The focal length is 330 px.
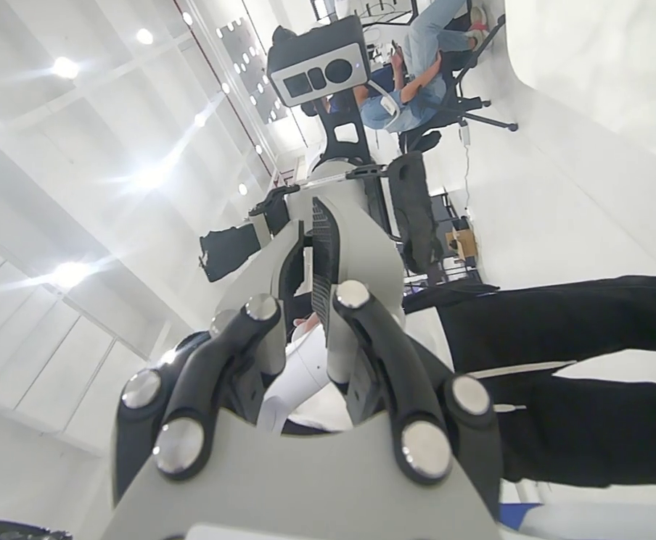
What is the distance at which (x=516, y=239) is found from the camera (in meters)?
2.857

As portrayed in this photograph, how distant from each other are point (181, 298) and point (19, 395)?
6.604 ft

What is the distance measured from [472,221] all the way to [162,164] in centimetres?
464.3

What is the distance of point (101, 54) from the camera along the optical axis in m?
4.127

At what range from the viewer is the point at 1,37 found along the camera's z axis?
3.210m

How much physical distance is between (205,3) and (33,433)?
7223 mm

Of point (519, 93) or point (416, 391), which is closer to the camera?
point (416, 391)

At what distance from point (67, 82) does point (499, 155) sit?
5317 mm

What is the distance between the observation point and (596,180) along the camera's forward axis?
1.546 meters

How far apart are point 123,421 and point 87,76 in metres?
5.881

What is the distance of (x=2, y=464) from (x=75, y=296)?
6.020 ft

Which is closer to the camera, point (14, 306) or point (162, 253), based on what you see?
point (14, 306)

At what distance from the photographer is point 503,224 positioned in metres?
3.039

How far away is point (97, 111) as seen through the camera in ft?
13.163

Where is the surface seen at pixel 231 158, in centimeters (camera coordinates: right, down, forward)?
(-194.0, -227.4, 608.7)

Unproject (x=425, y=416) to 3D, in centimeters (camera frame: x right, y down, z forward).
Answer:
(1.8, 2.7, 6.9)

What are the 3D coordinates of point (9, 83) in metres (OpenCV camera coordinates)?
(-3.816, -2.228, 3.290)

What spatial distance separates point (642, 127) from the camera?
0.828 ft

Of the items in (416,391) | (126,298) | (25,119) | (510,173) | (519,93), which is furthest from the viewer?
(126,298)

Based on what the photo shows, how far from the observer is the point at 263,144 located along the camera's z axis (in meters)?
6.652

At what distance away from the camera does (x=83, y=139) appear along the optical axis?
3903 millimetres

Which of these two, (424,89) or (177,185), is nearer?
(424,89)

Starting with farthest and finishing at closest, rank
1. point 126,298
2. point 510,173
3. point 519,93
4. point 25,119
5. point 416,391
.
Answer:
point 126,298
point 25,119
point 510,173
point 519,93
point 416,391
